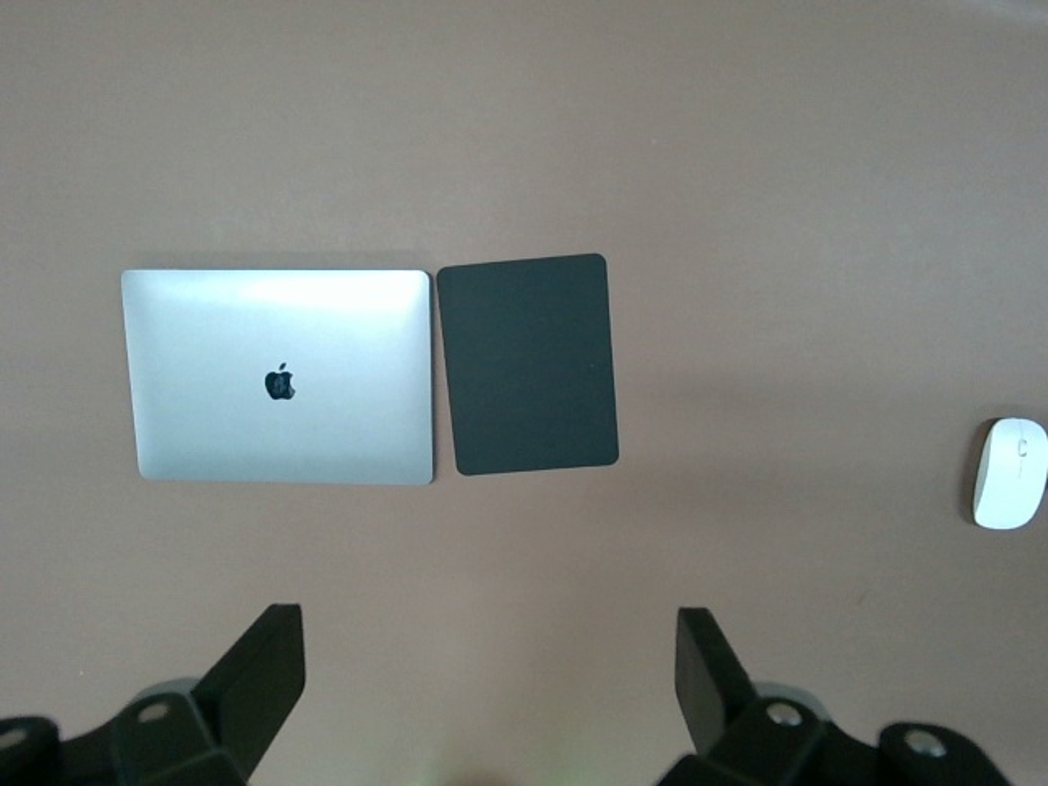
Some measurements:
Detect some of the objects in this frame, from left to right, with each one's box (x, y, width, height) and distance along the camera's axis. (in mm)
1. silver laptop: [121, 270, 313, 215]; 626 mm
2. black mouse pad: [437, 254, 182, 221]; 622 mm
3. white computer mouse: [973, 418, 75, 111]; 609 mm

